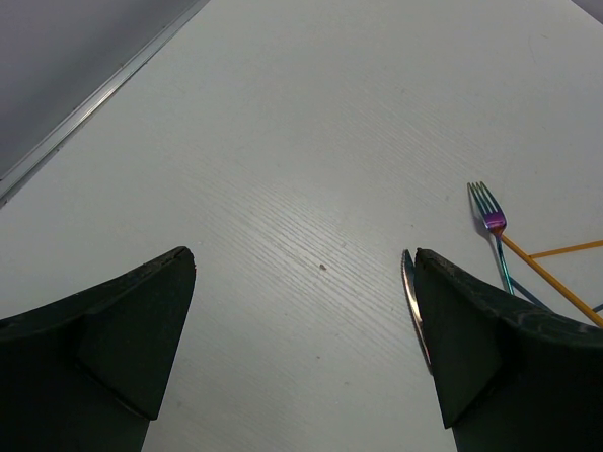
Please identify which of the fork and the orange chopstick at (573, 299) is closest to the gripper fingertips.
=> the fork
